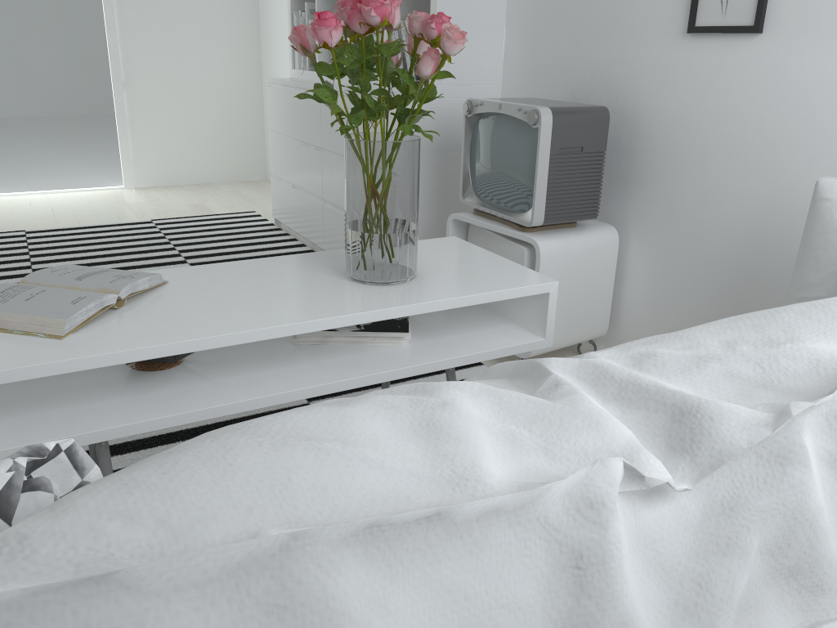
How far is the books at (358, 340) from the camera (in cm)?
170.0
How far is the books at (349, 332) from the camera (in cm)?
169.4
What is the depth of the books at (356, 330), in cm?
168.3
